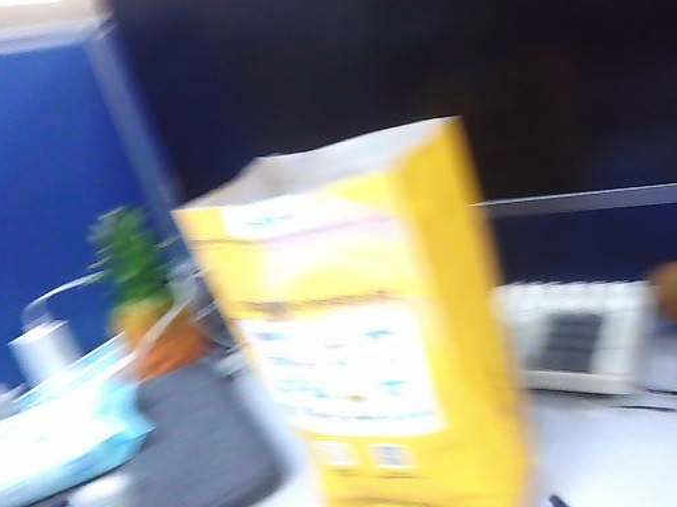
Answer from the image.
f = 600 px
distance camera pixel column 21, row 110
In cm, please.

82.8

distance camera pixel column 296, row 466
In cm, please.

55.2

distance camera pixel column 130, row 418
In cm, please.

62.4

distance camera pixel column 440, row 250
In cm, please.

34.0

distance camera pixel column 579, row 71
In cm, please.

45.8

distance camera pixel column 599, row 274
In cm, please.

63.6

